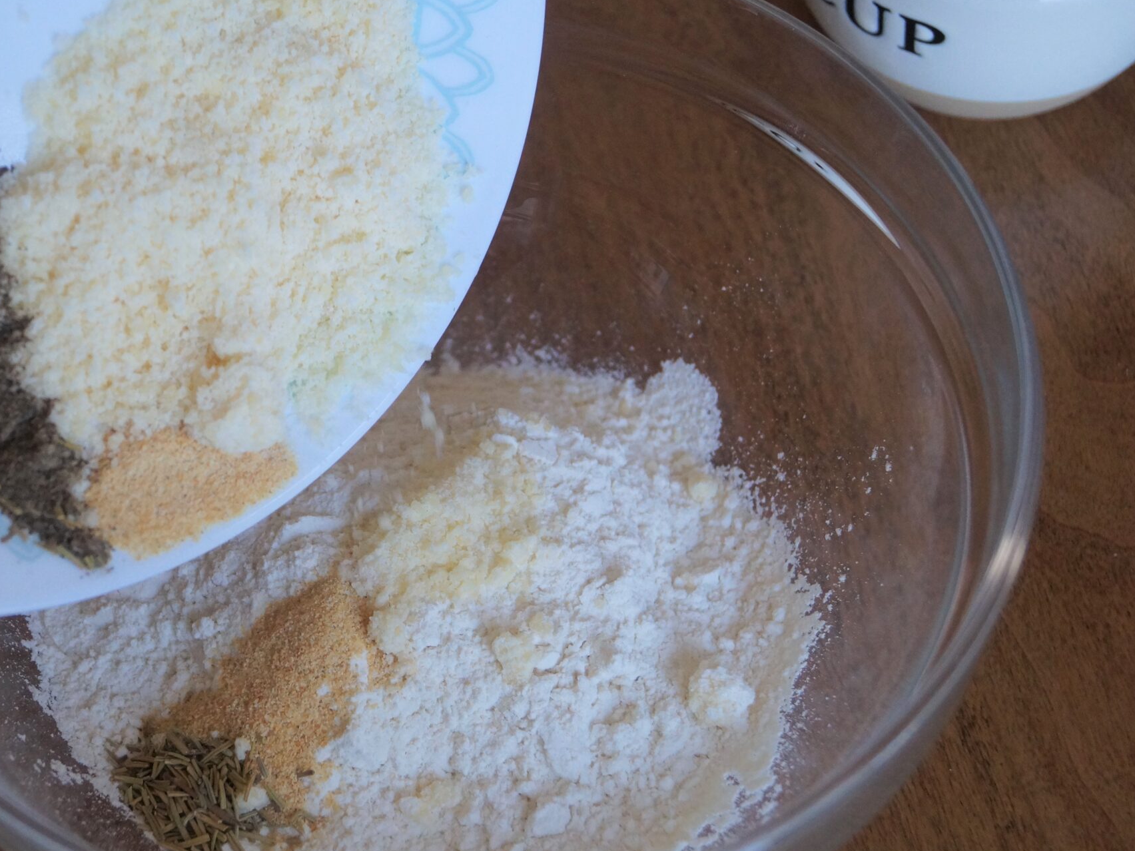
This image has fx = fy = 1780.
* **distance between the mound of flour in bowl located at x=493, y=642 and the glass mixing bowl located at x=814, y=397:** 94 mm
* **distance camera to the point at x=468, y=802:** 331 mm
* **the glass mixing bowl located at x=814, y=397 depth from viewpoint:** 378 mm
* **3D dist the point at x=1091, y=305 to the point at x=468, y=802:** 172 mm
